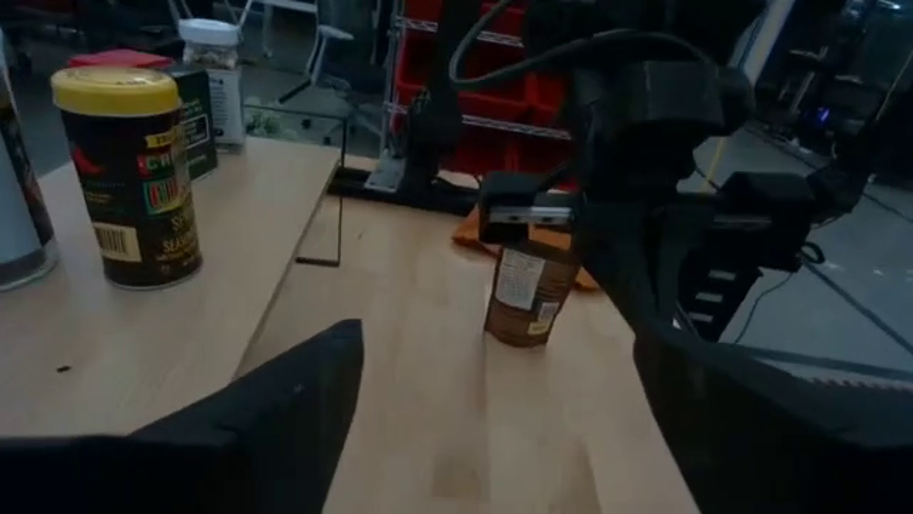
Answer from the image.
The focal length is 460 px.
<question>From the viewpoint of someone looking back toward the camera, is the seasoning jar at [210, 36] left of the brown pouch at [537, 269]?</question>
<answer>No</answer>
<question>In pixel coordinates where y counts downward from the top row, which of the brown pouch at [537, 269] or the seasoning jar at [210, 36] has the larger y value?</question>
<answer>The brown pouch</answer>
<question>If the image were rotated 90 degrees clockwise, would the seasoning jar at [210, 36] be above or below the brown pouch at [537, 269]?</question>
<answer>Above</answer>
